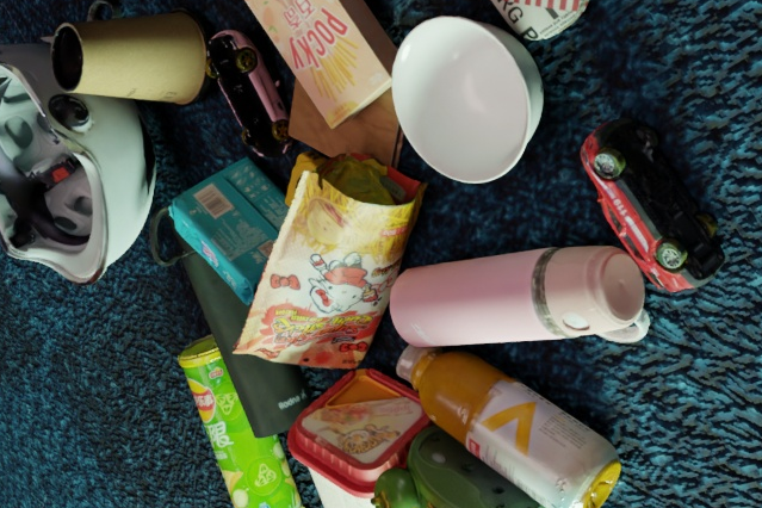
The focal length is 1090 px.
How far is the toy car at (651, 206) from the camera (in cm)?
71.2
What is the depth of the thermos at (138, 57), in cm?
99.6
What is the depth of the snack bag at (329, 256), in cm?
91.6
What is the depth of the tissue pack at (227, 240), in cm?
98.7
